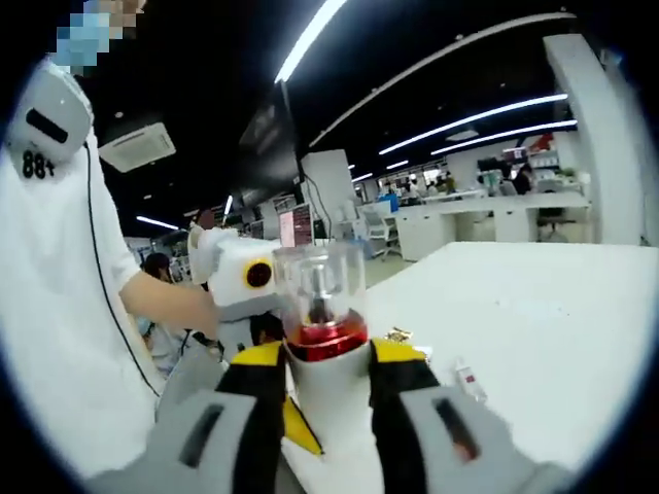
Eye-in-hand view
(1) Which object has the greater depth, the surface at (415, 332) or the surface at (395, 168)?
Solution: surface at (395, 168)
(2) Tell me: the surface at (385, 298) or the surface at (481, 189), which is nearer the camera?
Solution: surface at (385, 298)
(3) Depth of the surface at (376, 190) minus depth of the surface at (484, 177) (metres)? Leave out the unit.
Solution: 1.74
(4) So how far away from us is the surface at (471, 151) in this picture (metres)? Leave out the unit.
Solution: 4.23
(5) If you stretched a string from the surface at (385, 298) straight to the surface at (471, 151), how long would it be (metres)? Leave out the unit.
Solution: 5.58
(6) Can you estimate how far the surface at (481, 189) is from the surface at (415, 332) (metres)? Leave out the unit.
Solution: 4.81
